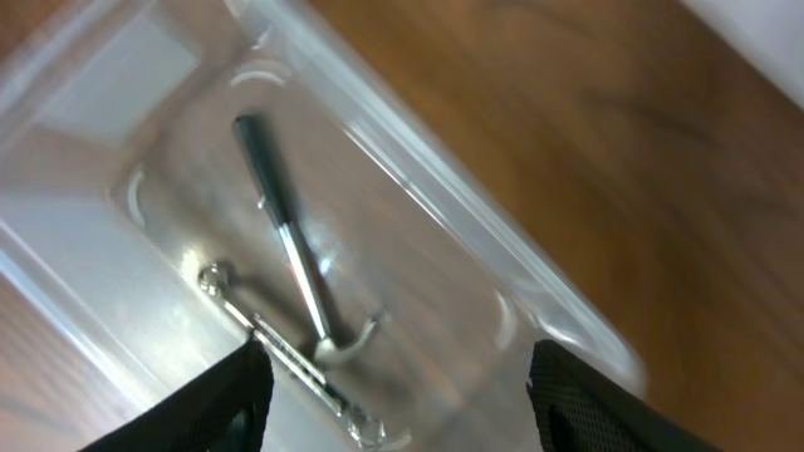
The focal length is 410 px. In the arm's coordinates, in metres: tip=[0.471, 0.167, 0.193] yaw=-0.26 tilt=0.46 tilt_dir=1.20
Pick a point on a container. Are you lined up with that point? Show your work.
Container: pixel (130, 199)
Spot straight below the gripper: (384, 281)
Gap right in the picture ≈ -0.182 m
Gap up in the picture ≈ 0.058 m
Picture right, in the arm's axes = (cos(yaw), sin(yaw)) = (cos(-0.26), sin(-0.26)) = (0.966, -0.257)
Picture up, in the arm's axes = (-sin(yaw), cos(yaw)) = (0.257, 0.966)
Move = gap right × picture right + gap up × picture up = -0.182 × (0.966, -0.257) + 0.058 × (0.257, 0.966) = (-0.161, 0.103) m
Goal = tip + move = (0.471, 0.167) + (-0.161, 0.103) = (0.310, 0.270) m
Distance to move = √((-0.161)² + 0.103²) = 0.191 m
Lined up (within 0.02 m)? 0.191 ≥ 0.02, so no
